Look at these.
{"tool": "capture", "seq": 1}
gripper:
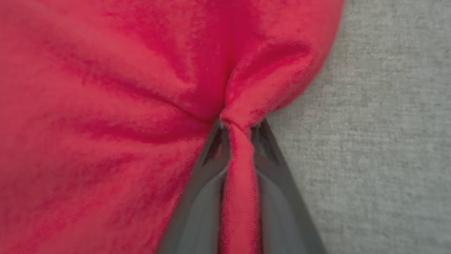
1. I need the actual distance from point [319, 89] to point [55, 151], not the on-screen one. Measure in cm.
The real-world distance between point [319, 89] and point [55, 151] is approximately 8.5 cm.
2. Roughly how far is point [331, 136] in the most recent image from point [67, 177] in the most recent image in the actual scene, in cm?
The actual distance between point [331, 136] in the most recent image and point [67, 177] in the most recent image is close to 7.9 cm.
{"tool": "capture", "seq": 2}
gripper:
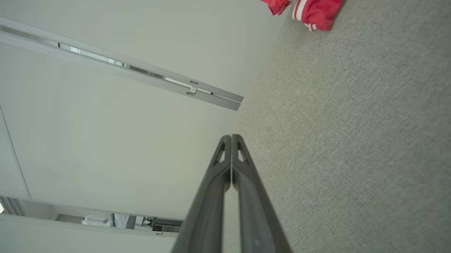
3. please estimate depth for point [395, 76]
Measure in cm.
Point [395, 76] is at a depth of 13.2 cm.
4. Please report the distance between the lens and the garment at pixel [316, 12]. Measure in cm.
The garment at pixel [316, 12] has a depth from the camera of 20.8 cm.
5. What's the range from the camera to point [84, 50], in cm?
The distance from the camera to point [84, 50] is 62.6 cm.
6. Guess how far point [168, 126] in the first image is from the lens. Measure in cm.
Judging by eye, point [168, 126] in the first image is 9.3 cm from the camera.
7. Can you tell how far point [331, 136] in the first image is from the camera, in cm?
Seen from the camera, point [331, 136] in the first image lies at a depth of 8.8 cm.
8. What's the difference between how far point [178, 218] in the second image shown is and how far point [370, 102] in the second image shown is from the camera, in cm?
The distance from the camera to point [178, 218] in the second image shown exceeds that to point [370, 102] in the second image shown by 111.1 cm.
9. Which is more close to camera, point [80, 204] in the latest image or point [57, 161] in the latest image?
When point [80, 204] in the latest image and point [57, 161] in the latest image are compared by distance to the camera, the closer is point [57, 161] in the latest image.
